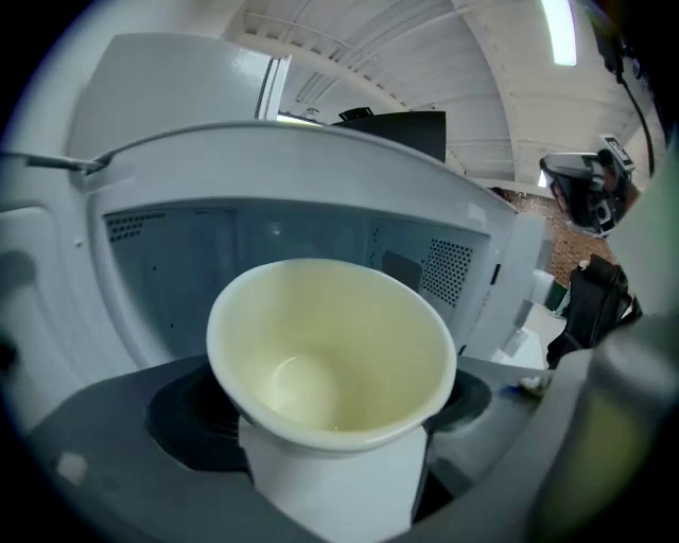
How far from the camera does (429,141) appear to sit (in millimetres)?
722

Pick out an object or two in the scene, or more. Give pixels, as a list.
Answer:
- cup [329, 361]
